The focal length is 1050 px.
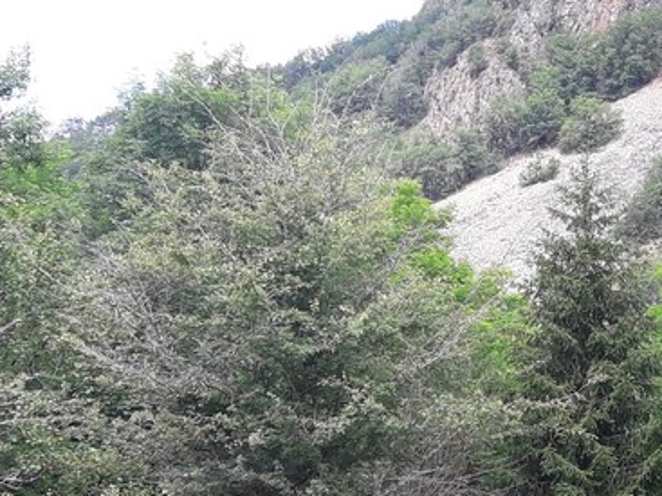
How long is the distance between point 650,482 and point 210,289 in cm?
1265

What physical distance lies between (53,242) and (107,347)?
8.11ft

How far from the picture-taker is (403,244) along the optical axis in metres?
29.4

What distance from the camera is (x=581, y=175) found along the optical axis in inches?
1081

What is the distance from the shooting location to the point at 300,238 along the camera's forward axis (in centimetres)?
2436

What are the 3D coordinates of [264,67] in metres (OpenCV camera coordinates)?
(-1.75, -5.39, 34.42)

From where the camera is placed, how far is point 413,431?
24.4 meters

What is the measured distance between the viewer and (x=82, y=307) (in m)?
24.2

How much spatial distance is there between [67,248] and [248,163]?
439 cm

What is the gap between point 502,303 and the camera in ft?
121

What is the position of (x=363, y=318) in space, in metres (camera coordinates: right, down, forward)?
(0.74, 1.50, 22.69)

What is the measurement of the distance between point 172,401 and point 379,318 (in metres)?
4.80

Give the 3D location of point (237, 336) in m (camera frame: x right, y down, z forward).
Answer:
(-1.88, 1.94, 23.49)

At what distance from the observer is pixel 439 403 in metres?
23.6

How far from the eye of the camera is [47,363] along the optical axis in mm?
24398

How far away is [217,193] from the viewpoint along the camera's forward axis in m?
25.0

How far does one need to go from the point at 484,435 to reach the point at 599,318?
16.3 ft

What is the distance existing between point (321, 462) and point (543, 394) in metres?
6.57
